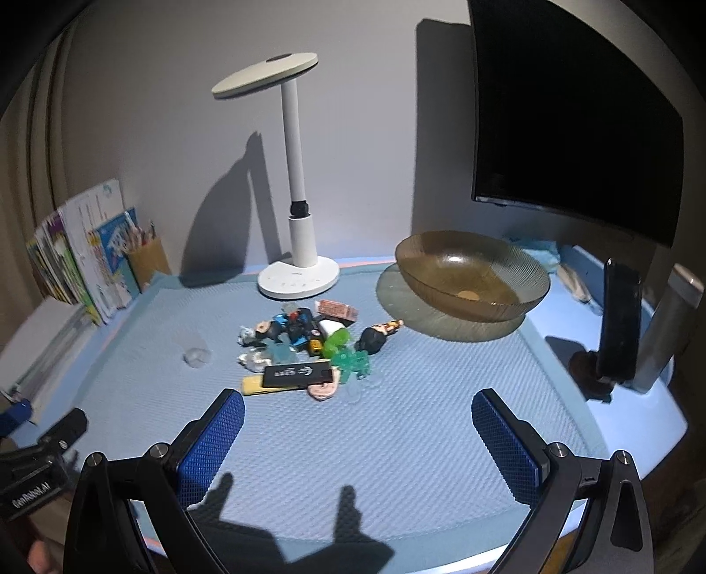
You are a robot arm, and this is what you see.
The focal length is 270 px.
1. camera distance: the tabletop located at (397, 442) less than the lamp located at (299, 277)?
yes
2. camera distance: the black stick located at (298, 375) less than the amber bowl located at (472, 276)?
yes
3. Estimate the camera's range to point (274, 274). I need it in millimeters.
501 mm
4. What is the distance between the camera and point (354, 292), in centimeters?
46.5 cm
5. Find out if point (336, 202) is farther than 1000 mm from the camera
no
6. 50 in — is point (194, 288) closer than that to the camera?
yes
